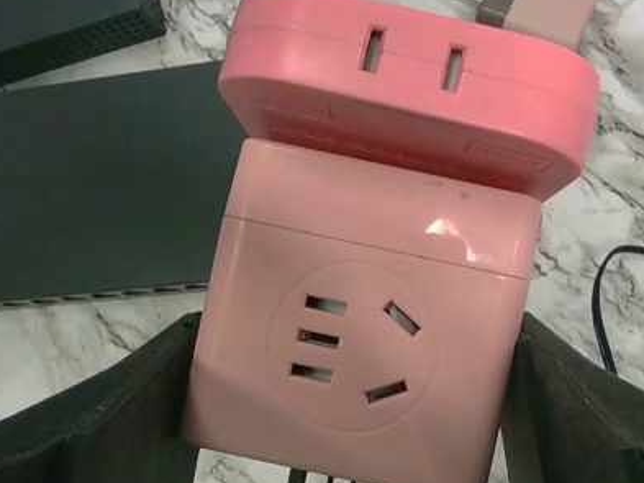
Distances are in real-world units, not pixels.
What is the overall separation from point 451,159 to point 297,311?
39 mm

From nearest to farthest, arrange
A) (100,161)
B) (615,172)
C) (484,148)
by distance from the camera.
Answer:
(484,148)
(615,172)
(100,161)

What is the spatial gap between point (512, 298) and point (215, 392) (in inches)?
2.24

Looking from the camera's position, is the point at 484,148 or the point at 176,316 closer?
the point at 484,148

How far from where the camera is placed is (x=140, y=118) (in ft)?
0.969

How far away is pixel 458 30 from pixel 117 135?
229mm

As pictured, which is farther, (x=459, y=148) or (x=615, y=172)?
(x=615, y=172)

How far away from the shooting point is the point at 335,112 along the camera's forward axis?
104mm

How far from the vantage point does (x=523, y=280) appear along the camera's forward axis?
0.379 ft

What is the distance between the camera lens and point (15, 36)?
32.1 centimetres

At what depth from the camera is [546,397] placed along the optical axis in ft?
0.329

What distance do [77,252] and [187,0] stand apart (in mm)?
139

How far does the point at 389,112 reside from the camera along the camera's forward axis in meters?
0.099

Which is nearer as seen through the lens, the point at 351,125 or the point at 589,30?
the point at 351,125

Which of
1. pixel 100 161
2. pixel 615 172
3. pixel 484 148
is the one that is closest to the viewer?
pixel 484 148

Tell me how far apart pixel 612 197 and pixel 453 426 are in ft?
0.616

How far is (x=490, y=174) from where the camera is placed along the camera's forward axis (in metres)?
0.112

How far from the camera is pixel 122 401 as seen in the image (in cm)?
9.7

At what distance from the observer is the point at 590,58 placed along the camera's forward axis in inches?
10.96

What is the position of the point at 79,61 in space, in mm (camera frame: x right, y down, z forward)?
(-122, -92, 340)

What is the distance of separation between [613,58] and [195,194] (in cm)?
19.4

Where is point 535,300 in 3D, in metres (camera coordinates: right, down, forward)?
(0.090, 0.025, 0.262)

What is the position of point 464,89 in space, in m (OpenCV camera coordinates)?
(0.022, -0.023, 0.096)
